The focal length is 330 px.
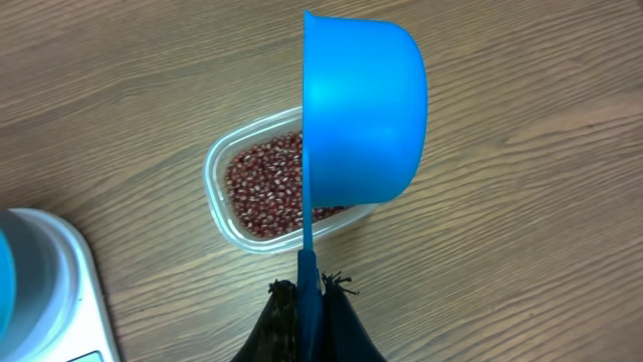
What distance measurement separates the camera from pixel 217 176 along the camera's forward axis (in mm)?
294

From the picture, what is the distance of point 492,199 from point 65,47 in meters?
0.520

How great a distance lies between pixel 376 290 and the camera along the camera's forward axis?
0.349 meters

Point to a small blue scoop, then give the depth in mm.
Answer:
[362,112], 102 mm

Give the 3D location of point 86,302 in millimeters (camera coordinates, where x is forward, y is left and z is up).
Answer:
(311, 223, -118)

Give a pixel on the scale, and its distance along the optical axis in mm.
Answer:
(53, 295), 290 mm

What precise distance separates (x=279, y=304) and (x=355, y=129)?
2.20 inches

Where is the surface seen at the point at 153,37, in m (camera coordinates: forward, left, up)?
(0.379, 0.194, 0.166)

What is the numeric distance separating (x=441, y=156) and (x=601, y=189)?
0.639ft

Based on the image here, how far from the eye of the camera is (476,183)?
37.3 centimetres

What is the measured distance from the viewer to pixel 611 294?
1.186ft

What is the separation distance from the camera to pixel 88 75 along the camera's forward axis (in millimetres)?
368

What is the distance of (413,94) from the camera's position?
0.104 meters

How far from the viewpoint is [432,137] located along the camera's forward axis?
378 millimetres

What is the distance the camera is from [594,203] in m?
0.377

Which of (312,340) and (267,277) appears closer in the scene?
(312,340)

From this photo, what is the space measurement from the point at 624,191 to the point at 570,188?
6.6 cm

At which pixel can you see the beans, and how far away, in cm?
[263, 186], 31.0 cm

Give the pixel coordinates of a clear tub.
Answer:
[213,191]

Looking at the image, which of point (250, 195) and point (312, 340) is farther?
point (250, 195)

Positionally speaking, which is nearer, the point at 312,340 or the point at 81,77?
the point at 312,340
